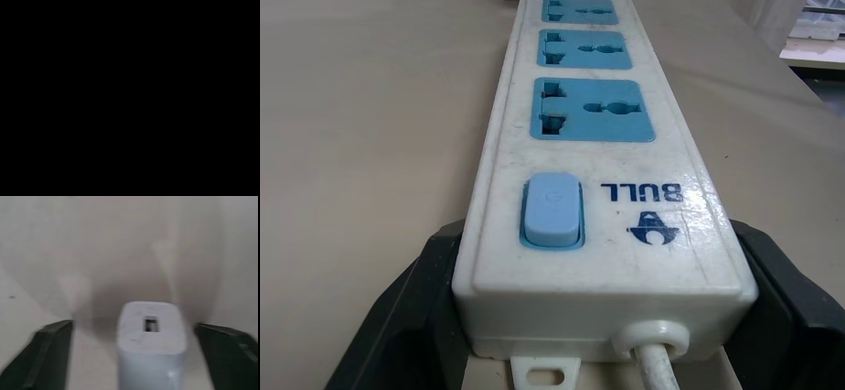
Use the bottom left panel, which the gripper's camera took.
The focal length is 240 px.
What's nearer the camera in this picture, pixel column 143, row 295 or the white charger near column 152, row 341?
white charger near column 152, row 341
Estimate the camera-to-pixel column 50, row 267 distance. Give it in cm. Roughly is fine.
10
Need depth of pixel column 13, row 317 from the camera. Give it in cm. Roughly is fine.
11
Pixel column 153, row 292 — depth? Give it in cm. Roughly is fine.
11
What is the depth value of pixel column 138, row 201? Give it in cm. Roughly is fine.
9
